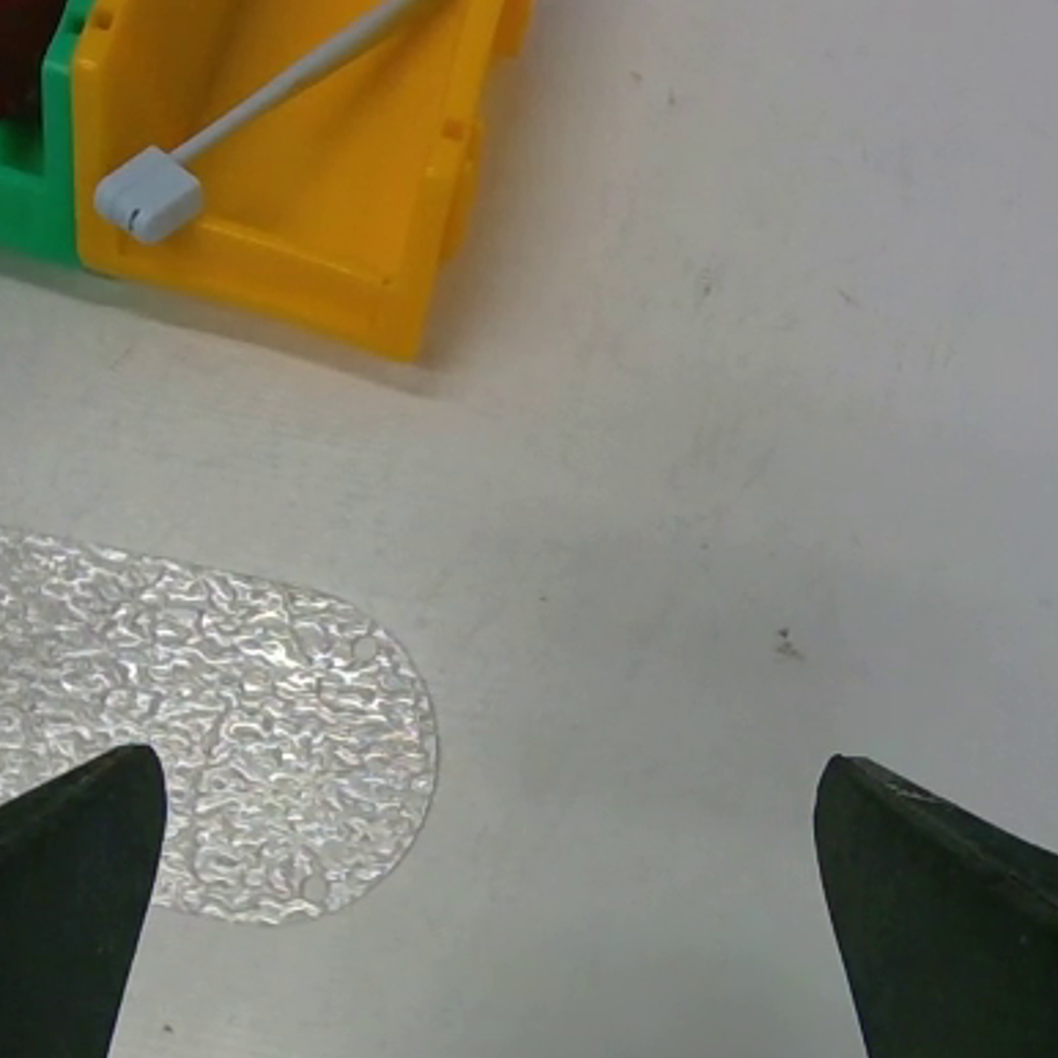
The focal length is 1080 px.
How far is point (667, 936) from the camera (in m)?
0.373
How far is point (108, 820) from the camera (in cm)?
12.8
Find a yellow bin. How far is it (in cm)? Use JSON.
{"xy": [376, 220], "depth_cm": 40.6}
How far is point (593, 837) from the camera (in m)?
0.377
